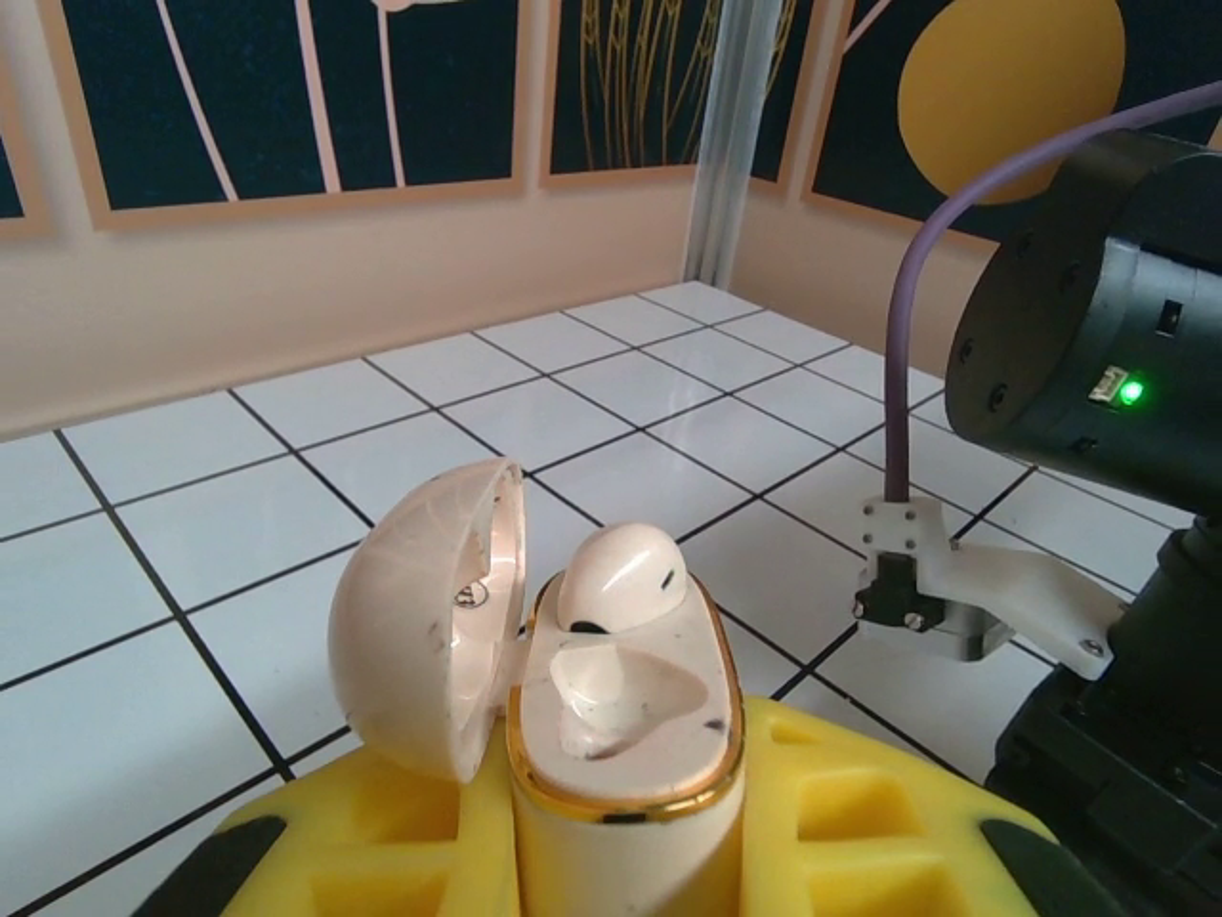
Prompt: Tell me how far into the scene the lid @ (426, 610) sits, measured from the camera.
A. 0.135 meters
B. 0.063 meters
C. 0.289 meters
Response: B

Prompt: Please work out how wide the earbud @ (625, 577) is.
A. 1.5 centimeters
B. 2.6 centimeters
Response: A

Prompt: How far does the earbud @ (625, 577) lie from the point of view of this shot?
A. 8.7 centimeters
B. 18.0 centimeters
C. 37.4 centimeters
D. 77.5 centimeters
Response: A

